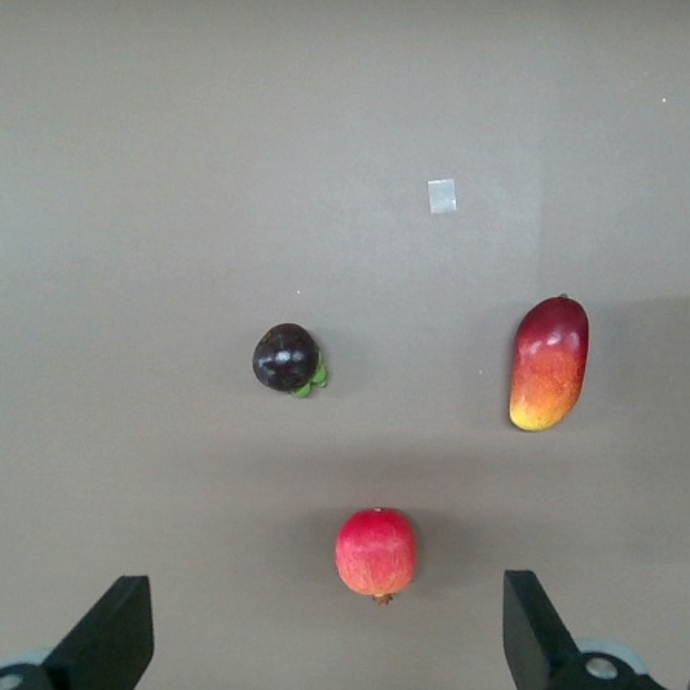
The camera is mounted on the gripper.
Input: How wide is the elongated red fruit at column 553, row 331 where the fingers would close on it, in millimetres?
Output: 61
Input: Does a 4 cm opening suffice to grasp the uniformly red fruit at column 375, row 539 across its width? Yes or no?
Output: no
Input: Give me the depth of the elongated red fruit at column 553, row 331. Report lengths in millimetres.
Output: 510
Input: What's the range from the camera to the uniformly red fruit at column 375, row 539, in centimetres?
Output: 53.0
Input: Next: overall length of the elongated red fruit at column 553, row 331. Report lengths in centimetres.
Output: 11.5
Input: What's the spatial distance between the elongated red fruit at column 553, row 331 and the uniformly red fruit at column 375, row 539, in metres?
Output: 0.240
